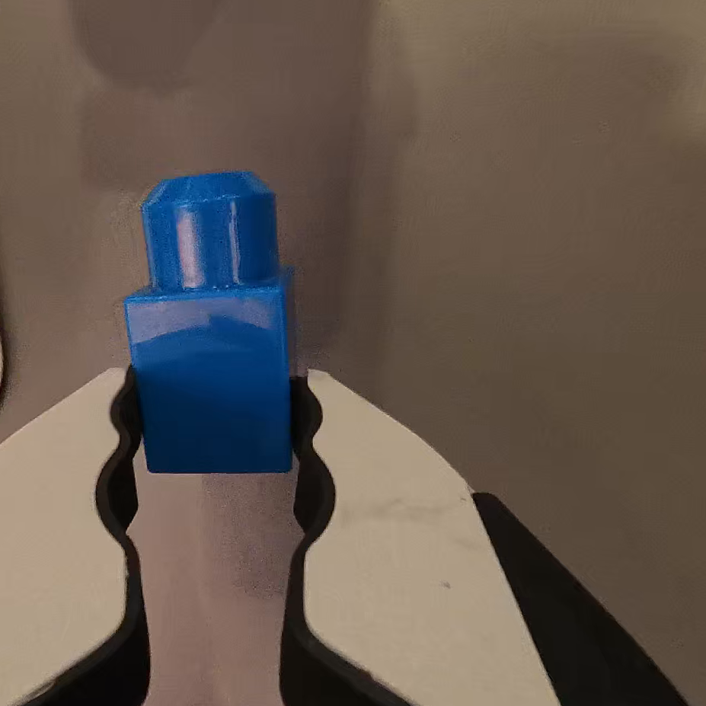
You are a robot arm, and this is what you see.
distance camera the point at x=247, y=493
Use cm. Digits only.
19.1
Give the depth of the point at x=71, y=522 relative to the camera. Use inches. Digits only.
3.0
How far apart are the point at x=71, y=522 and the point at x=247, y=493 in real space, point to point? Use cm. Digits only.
11.6
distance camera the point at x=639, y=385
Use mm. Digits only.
196
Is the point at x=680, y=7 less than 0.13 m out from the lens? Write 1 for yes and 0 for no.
0
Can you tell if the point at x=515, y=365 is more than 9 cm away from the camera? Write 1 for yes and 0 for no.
1
